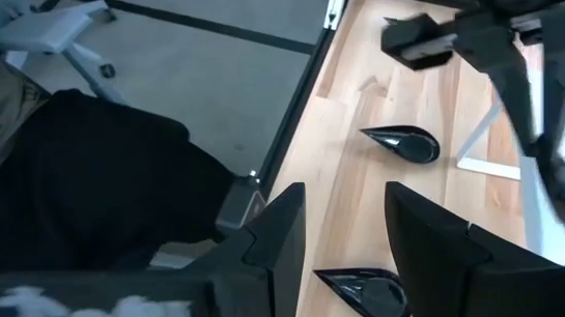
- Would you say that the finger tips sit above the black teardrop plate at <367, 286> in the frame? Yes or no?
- Yes.
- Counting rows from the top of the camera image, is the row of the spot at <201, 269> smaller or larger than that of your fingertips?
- Larger.
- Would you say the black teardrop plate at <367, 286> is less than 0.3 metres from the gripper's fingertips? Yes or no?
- Yes.
